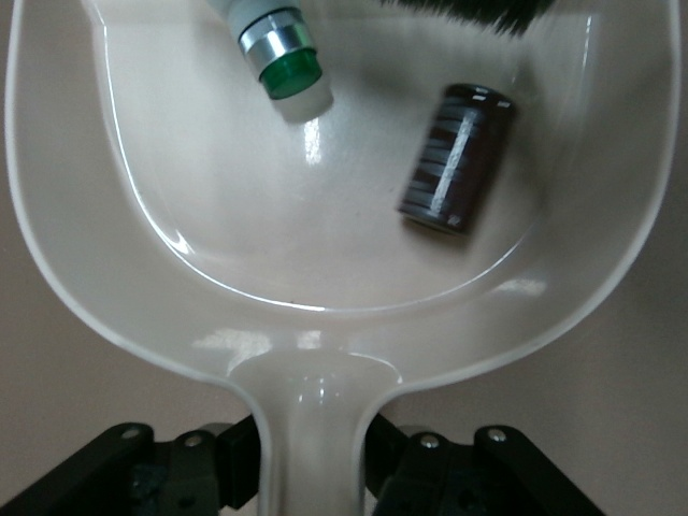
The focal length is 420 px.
20 inches: is the small black cylinder farther than that from the camera?
Answer: No.
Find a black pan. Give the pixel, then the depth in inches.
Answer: The camera can't see the black pan from here.
Is there a pan in this image?
Answer: Yes.
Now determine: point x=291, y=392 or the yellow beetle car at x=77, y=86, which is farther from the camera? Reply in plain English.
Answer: The camera can't see the yellow beetle car from here.
